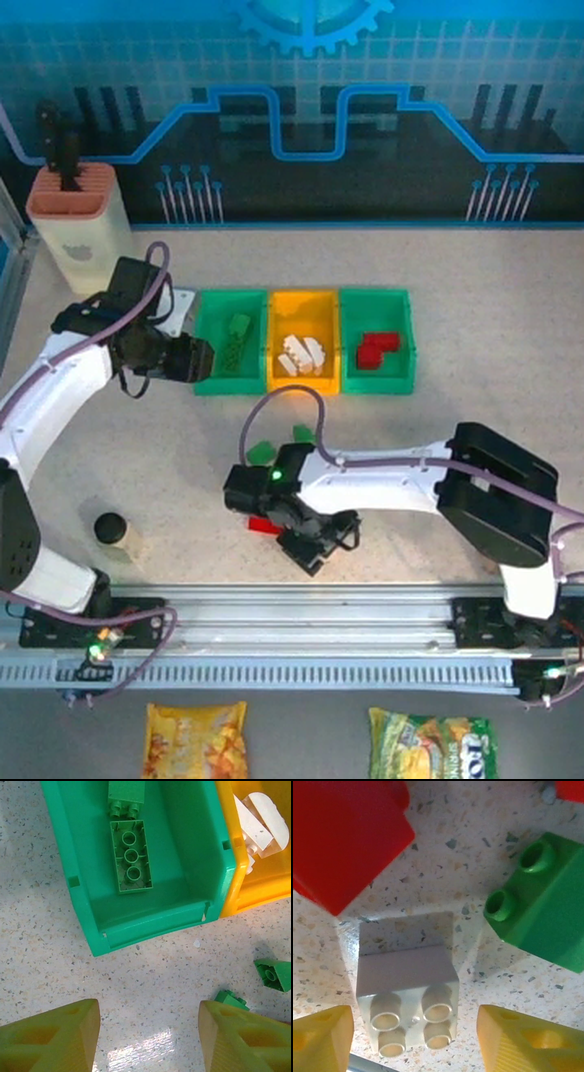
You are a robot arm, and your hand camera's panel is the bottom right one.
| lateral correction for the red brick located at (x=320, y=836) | left |
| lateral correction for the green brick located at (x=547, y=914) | right |
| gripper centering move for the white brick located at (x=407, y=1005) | 0.2 cm left / 1.8 cm up |
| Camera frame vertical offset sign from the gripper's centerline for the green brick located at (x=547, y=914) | up |
